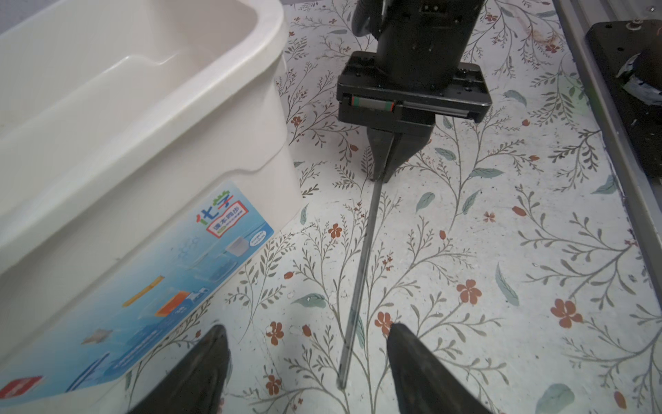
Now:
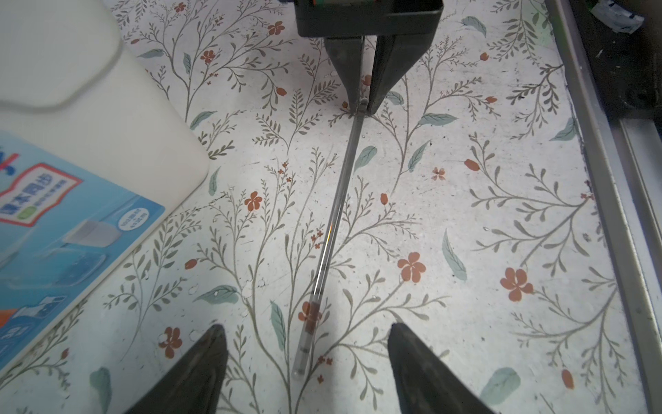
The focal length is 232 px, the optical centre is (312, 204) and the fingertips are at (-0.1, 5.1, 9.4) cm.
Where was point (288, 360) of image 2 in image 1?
[367, 356]
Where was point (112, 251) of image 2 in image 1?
[239, 260]
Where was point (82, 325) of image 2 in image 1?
[209, 314]
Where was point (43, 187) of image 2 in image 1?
[233, 214]
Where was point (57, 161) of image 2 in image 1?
[244, 200]
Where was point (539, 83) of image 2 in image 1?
[578, 145]
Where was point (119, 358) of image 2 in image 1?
[237, 341]
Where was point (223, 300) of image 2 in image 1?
[314, 305]
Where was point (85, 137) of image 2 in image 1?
[260, 185]
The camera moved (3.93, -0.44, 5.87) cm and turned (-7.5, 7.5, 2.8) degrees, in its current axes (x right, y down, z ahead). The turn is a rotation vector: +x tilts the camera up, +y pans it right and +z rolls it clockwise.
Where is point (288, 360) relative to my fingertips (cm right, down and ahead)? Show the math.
Same point in image 1: (367, 356)
Lens distortion: small
Without the rotation = (367, 356) rotated by (7.5, -7.5, -2.8) degrees = (339, 311)
Shift in x = 339 − 288 = 51 px
Pixels from centre = 339 − 312 = 27 px
Depth = (focal length × move right − pixels from centre × move ahead) / shift = (232 × 3.93 − 27 × 5.87) / 51 = (911.76 − 158.49) / 51 = 753.27 / 51 = 14.8 cm
Right of the camera ≈ -1.5 cm
Down from the camera ≈ 9.3 cm
From the fingertips = (right, down, depth) − fingertips = (-1.5, 9.3, 14.8) − (-0.1, 5.1, 9.4) = (-1.4, 4.2, 5.4) cm
Would the fingertips close on that exact spot? no
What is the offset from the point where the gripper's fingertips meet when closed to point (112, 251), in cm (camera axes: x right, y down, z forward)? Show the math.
Same point in image 1: (239, 260)
Lens distortion: small
Without the rotation = (239, 260) rotated by (7.5, -7.5, -2.8) degrees = (208, 235)
Shift in x = 208 − 112 = 96 px
Pixels from centre = 208 − 312 = -104 px
Depth = (focal length × move right − pixels from centre × move ahead) / shift = (232 × 3.93 − (-104) × 5.87) / 96 = (911.76 − (-610.48)) / 96 = 1522.24 / 96 = 15.9 cm
Right of the camera ≈ -13.7 cm
Down from the camera ≈ 3.0 cm
From the fingertips = (right, down, depth) − fingertips = (-13.7, 3.0, 15.9) − (-0.1, 5.1, 9.4) = (-13.6, -2.1, 6.5) cm
Would the fingertips close on that exact spot? no
